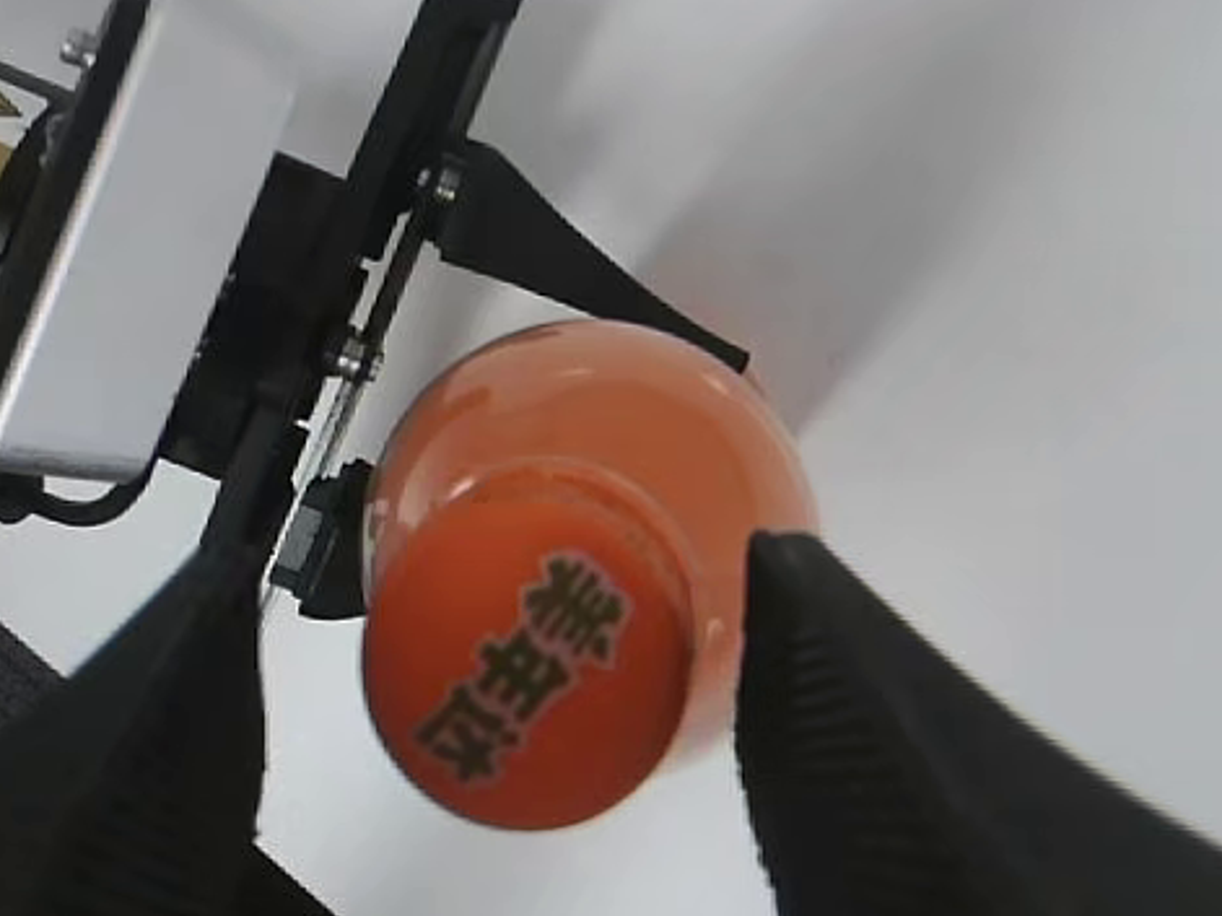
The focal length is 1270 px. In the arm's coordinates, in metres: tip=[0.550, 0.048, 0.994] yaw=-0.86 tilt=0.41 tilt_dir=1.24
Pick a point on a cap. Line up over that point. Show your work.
Cap: at (525, 668)
Spot straight below the gripper: (504, 640)
Offset right in the image ≈ 0.005 m
Offset up in the image ≈ 0.002 m
Image right, in the arm's axes = (cos(yaw), sin(yaw)) = (cos(-0.86), sin(-0.86)) = (0.652, -0.758)
Image up, in the arm's axes = (-sin(yaw), cos(yaw)) = (0.758, 0.652)
Move = offset right × image right + offset up × image up = 0.005 × (0.652, -0.758) + 0.002 × (0.758, 0.652) = (0.005, -0.002) m
Goal = tip + move = (0.550, 0.048) + (0.005, -0.002) = (0.555, 0.046) m
Length of the move = √(0.005² + (-0.002)²) = 0.005 m
Already lined up (within 0.02 m)? 0.005 < 0.02, so yes
